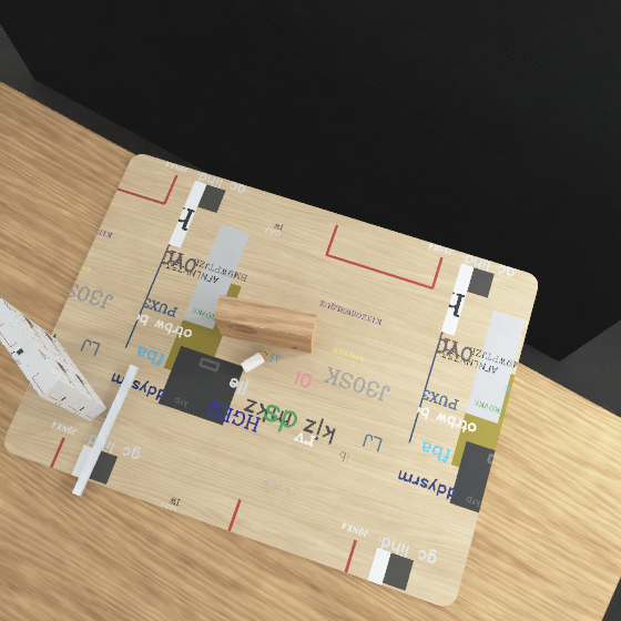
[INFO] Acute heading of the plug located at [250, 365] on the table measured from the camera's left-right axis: 33 degrees
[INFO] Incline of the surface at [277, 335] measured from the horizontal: 89 degrees
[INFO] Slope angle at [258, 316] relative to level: 0 degrees
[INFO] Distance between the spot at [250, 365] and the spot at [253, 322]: 7.0 centimetres
